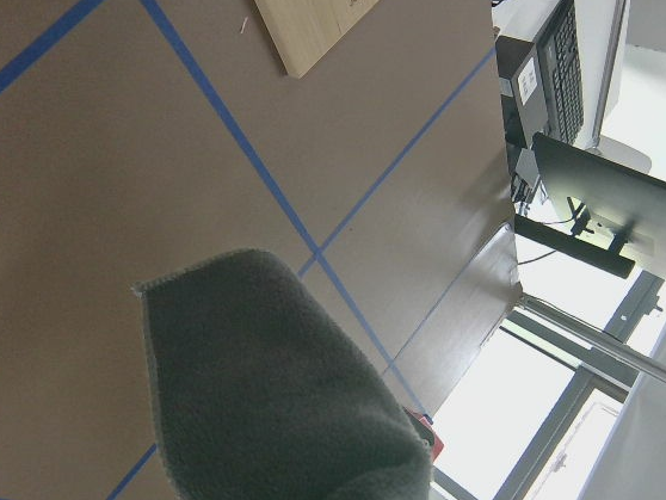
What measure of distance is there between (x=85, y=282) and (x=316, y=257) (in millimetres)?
301

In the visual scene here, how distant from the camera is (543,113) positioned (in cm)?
113.3

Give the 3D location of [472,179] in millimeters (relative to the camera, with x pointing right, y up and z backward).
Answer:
(231, 117, -926)

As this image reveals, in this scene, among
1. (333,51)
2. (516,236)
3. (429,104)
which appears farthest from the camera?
(516,236)

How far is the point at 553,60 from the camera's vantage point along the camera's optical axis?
112.7 cm

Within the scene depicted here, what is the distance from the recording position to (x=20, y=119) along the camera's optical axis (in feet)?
1.237

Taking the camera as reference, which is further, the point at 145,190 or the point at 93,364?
the point at 93,364

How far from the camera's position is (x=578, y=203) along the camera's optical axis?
1083 mm

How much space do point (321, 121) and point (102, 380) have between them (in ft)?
1.126

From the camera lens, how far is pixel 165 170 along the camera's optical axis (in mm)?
480

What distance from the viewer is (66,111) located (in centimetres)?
39.7

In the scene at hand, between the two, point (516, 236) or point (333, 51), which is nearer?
point (333, 51)

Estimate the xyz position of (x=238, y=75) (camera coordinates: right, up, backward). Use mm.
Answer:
(-84, 154, -493)

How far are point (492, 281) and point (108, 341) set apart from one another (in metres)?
0.903

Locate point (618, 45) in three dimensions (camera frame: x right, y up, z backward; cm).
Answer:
(73.5, 52.5, -143.7)

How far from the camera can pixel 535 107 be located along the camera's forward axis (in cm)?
109.1

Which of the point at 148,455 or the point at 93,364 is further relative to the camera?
the point at 148,455

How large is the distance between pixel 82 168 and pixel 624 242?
1015 mm

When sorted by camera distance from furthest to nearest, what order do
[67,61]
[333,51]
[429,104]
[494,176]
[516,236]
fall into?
[516,236] > [494,176] > [429,104] > [333,51] > [67,61]

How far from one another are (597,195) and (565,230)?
25.9 centimetres

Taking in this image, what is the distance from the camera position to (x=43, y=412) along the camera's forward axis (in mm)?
496

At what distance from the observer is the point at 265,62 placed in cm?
50.8

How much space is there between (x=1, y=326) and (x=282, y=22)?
340 millimetres
